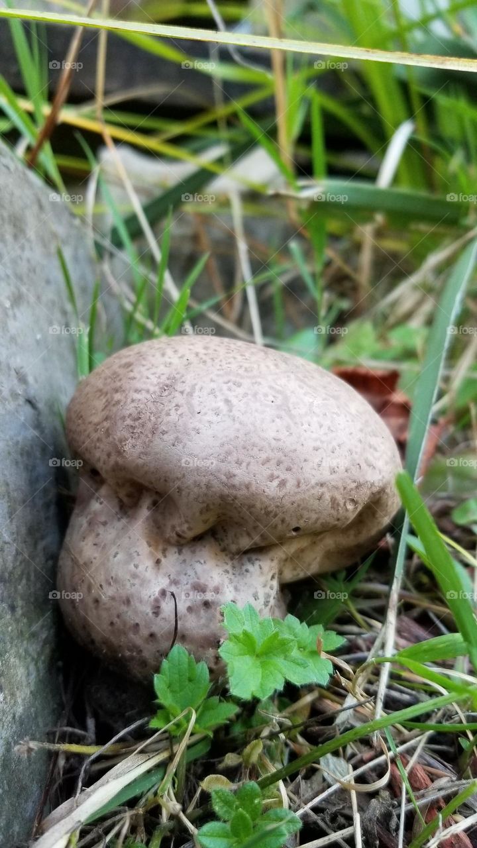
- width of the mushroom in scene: 8 cm.
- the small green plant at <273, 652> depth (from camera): 20 cm.
